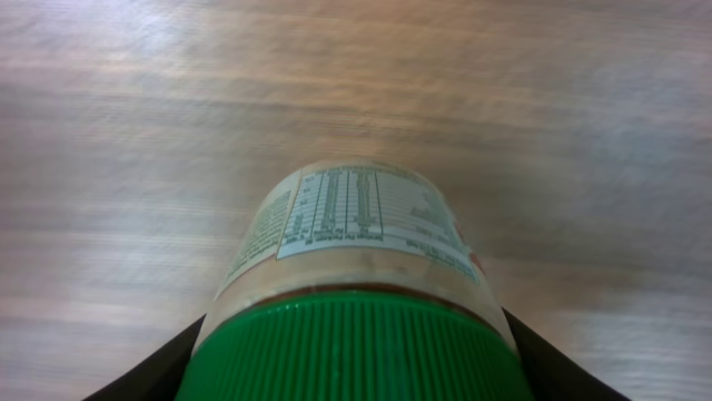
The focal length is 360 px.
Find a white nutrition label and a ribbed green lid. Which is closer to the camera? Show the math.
White nutrition label: at (364, 206), depth ~ 8.3 cm
Ribbed green lid: at (349, 344), depth ~ 5.5 cm
Depths: 5.5 < 8.3
Closer to the camera: ribbed green lid
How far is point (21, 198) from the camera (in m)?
0.20
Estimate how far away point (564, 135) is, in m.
0.19
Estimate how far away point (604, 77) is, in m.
0.18
